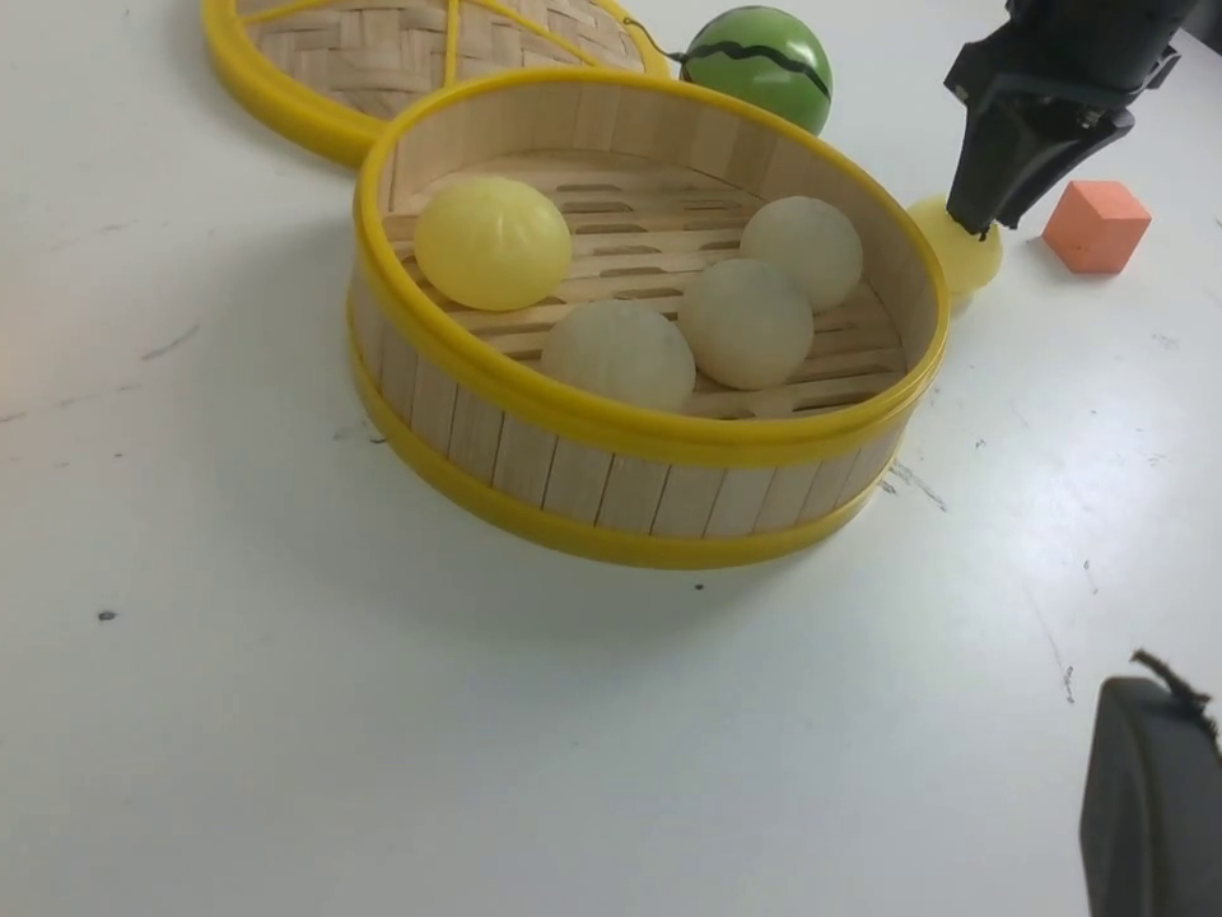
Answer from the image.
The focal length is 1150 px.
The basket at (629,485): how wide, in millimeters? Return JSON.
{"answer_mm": 197}
